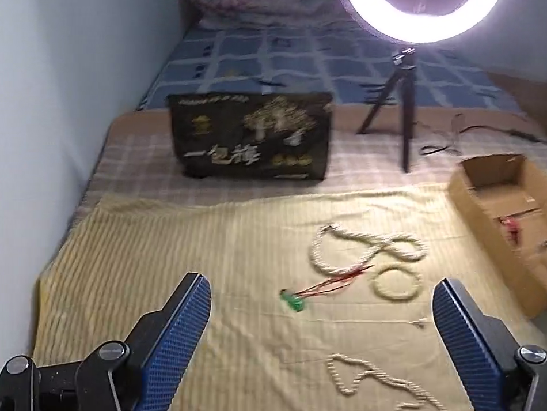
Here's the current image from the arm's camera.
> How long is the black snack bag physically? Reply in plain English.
Lengthwise, the black snack bag comes in at around 9.1 inches.
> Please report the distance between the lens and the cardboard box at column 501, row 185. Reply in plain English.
The distance between the camera and the cardboard box at column 501, row 185 comes out to 22.4 inches.
